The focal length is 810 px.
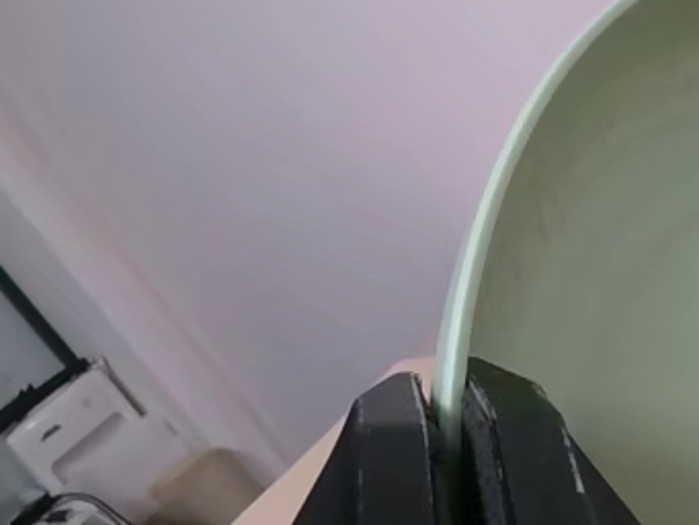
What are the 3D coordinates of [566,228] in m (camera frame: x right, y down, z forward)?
(0.032, -0.005, 0.121)

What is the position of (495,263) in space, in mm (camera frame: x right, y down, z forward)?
(20, 0, 109)

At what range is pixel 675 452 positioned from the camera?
0.124 metres

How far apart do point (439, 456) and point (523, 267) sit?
4.8cm

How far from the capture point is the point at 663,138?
0.432 feet

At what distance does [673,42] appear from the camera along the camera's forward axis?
0.419ft

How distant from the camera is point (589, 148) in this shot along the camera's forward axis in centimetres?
12.2

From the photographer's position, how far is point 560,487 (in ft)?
0.220

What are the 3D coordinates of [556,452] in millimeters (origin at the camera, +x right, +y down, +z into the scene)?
(18, 17, 70)

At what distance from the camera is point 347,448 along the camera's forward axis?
0.076 m

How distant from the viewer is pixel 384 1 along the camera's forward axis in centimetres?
84.1

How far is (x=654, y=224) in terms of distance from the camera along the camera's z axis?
13.1 centimetres

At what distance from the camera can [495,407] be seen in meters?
0.077

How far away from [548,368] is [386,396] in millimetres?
42

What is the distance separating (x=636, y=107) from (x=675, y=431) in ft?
0.167
